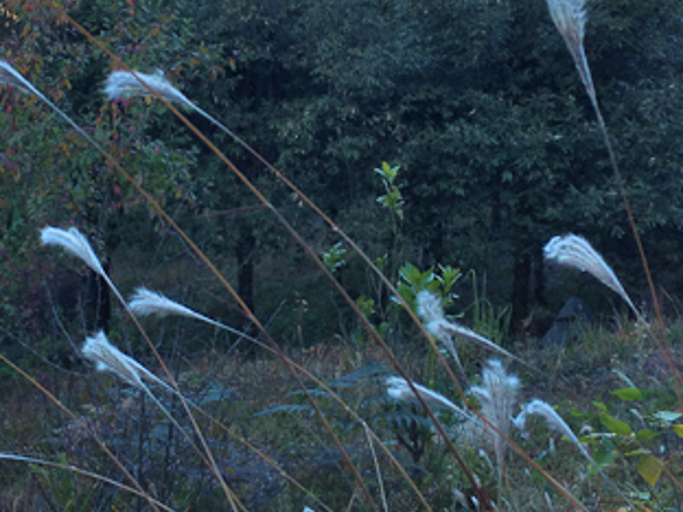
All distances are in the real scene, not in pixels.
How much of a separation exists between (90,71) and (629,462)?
30.7 ft

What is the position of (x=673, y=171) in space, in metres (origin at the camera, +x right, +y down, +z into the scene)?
(5.50, -1.47, 15.33)

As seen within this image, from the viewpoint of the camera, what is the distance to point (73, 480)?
3.91 m

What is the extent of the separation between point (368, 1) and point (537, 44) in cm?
306

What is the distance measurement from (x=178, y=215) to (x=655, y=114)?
25.9 ft

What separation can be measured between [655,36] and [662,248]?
3771 mm

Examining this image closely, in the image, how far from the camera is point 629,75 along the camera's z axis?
15.9 metres

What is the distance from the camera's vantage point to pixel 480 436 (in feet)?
6.64

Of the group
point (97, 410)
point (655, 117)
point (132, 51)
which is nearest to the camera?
point (97, 410)

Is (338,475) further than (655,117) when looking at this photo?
No

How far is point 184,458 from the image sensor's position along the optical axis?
371cm

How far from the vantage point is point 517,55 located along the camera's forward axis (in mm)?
15421

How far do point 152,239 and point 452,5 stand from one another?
6.50m

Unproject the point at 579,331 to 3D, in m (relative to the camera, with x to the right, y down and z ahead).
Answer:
(1.99, 0.61, 7.84)

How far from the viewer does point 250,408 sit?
5.21 metres

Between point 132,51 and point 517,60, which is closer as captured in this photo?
point 132,51

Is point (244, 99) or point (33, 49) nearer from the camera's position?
point (33, 49)

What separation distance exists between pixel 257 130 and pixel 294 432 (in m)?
11.3

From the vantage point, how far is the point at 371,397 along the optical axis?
4.62 m

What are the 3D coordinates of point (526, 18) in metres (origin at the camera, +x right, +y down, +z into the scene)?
(3.17, -4.13, 15.18)

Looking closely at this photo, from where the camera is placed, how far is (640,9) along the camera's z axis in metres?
15.4

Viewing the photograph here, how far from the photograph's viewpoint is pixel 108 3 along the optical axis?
31.3 feet

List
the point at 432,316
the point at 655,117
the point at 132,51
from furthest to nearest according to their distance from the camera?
the point at 655,117, the point at 132,51, the point at 432,316
